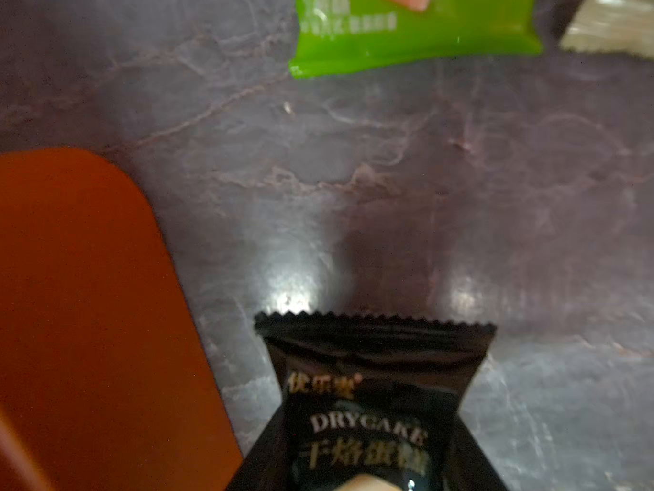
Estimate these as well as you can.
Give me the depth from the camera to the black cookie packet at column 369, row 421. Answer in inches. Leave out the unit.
3.0
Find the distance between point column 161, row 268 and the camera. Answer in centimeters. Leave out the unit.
10.4
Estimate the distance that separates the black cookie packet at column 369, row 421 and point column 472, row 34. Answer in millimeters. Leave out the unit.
81
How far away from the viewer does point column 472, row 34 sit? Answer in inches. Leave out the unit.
2.4
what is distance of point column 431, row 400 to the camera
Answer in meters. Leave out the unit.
0.073
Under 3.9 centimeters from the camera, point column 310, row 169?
nope
